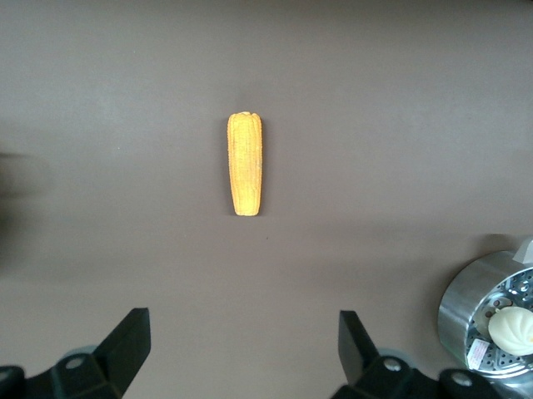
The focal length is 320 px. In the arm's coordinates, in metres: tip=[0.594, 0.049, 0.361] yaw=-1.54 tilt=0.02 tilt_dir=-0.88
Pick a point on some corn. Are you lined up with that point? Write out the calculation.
Corn: pixel (245, 145)
Going straight down, the gripper lands at: (256, 214)
Error right in the image ≈ -0.014 m
Error up in the image ≈ 0.107 m
Image right, in the arm's axes = (cos(yaw), sin(yaw)) = (cos(-1.54), sin(-1.54)) = (0.031, -1.000)
Image up, in the arm's axes = (-sin(yaw), cos(yaw)) = (1.000, 0.031)
Move = error right × image right + error up × image up = -0.014 × (0.031, -1.000) + 0.107 × (1.000, 0.031) = (0.107, 0.017) m
Goal = tip + move = (0.594, 0.049) + (0.107, 0.017) = (0.701, 0.066) m
Length of the move = √(0.107² + 0.017²) = 0.108 m
Lined up (within 0.02 m)? 0.108 ≥ 0.02, so no
